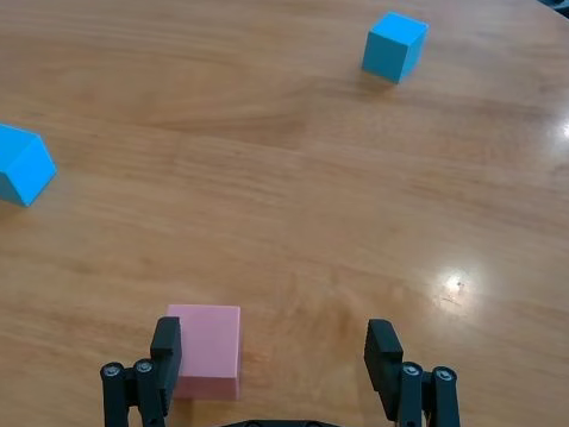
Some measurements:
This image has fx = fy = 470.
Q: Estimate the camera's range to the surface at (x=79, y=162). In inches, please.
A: Approximately 11.0 in.
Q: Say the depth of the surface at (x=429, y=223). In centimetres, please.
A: Close to 26.1 cm.
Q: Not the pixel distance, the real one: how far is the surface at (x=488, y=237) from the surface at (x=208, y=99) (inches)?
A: Estimated: 7.6 in.
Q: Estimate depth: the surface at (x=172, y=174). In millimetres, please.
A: Around 275 mm.
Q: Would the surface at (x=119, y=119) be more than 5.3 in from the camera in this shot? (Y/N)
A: Y
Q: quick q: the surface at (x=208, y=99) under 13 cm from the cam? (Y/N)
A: N
